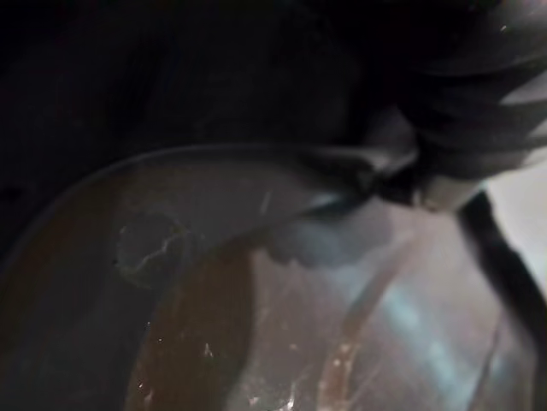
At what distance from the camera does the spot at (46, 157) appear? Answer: approx. 80 millimetres
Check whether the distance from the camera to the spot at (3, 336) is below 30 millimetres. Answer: no
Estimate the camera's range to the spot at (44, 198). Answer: approx. 84 millimetres
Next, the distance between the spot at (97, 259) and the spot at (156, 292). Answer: approx. 22 millimetres
